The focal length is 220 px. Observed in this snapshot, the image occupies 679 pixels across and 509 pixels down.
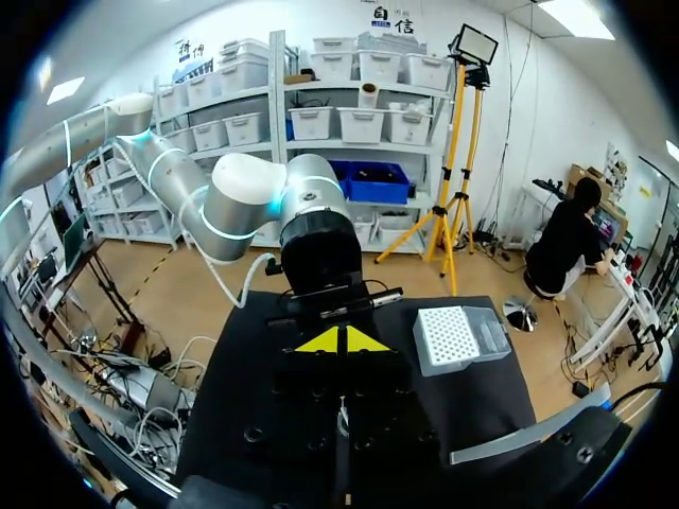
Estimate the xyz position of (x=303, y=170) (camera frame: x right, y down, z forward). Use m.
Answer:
(-0.060, -0.117, 0.322)

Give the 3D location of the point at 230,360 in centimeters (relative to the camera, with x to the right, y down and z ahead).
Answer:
(-23.7, 23.5, 38.4)

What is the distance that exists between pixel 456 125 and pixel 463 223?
4.037ft

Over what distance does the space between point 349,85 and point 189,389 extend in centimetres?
206.0

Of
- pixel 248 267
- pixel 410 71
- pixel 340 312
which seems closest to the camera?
pixel 340 312

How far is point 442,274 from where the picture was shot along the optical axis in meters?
1.70

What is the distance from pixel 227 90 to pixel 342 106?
3.022 ft

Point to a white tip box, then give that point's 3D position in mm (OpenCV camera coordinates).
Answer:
(456, 337), at (217, 173, 366)

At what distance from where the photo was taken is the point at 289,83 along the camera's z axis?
3.709ft

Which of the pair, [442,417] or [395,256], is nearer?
[442,417]

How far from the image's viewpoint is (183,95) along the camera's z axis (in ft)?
3.76

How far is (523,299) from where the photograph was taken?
1437 millimetres

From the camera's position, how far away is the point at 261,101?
157.4 cm

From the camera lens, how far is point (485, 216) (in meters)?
2.12

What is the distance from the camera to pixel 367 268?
1807mm

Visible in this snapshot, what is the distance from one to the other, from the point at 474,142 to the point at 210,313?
7.595ft

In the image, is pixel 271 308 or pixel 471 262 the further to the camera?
pixel 471 262

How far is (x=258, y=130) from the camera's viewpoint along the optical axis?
1380 mm
